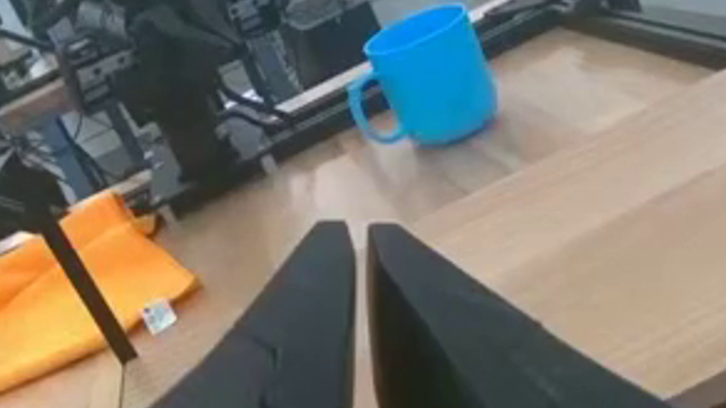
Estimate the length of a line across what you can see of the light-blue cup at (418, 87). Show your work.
Real size ≈ 10.2 cm
Edge pixels: (397, 22), (437, 143)
Apparent size = √((437 - 397)² + (143 - 22)²) = 127 px
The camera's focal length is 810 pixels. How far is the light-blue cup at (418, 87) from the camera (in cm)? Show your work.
Distance from the camera = focal length · real size / apparent size = 810 · 10.2 / 127 = 65.1 cm
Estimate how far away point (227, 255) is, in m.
0.62
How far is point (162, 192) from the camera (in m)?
0.77
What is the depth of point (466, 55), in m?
0.61
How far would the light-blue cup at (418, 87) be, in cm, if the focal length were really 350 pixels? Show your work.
Distance from the camera = focal length · real size / apparent size = 350 · 10.2 / 127 = 28.1 cm
